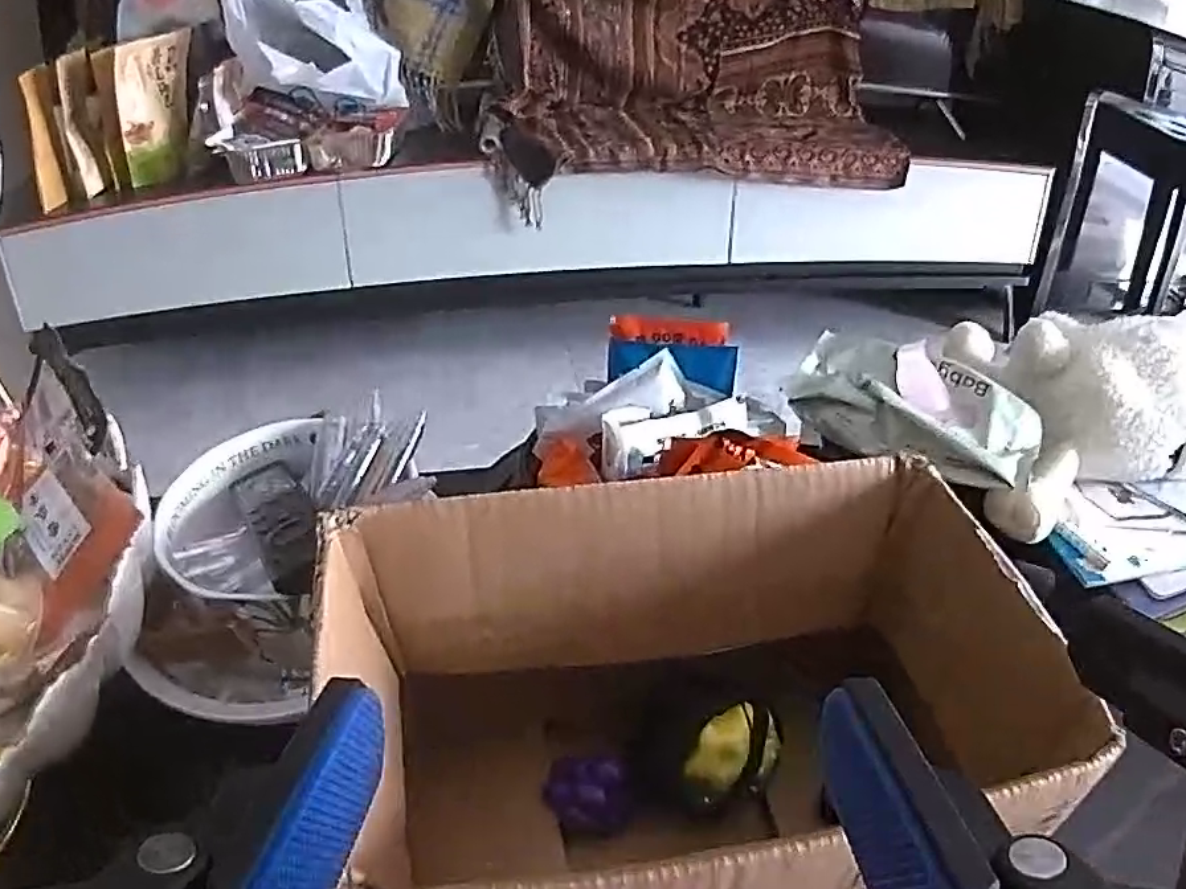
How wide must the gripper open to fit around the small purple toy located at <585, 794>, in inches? roughly 1.5 inches
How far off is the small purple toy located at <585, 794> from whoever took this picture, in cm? Its depth is about 32.8 centimeters.
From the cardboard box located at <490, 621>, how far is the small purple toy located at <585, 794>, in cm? 8.9 centimeters
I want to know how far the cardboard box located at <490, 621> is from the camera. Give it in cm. It's 30.9 centimeters away.
